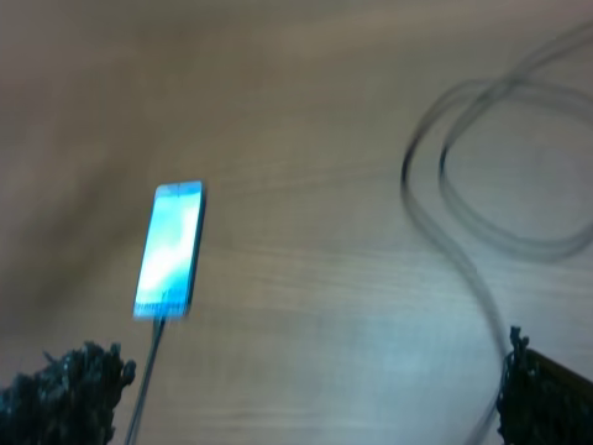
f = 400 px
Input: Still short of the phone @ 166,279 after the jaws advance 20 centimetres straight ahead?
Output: yep
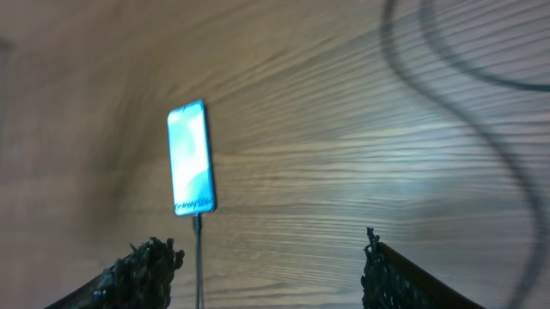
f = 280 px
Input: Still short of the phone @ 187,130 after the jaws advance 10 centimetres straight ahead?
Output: yep
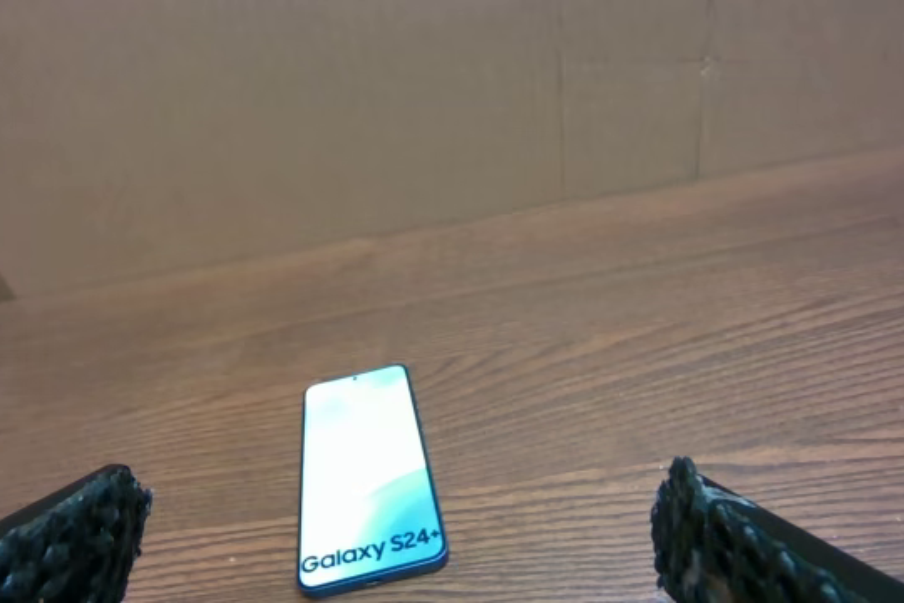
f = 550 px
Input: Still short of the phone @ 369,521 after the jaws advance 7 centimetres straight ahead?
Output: yep
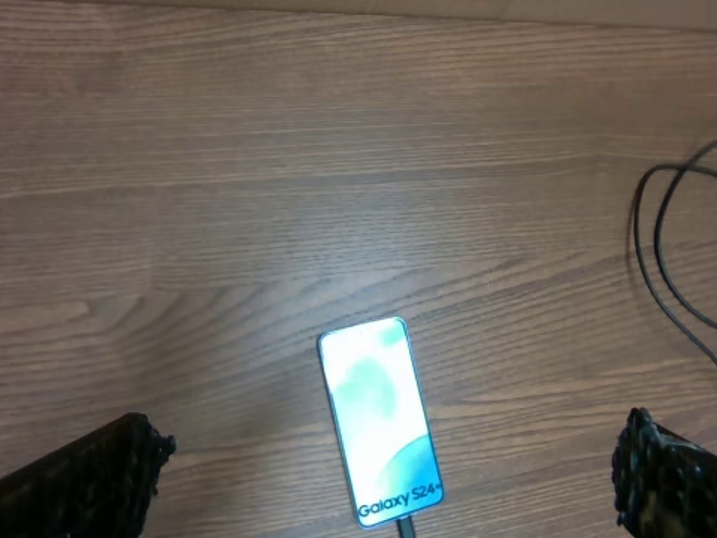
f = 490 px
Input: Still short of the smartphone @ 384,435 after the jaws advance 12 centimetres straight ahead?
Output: yep
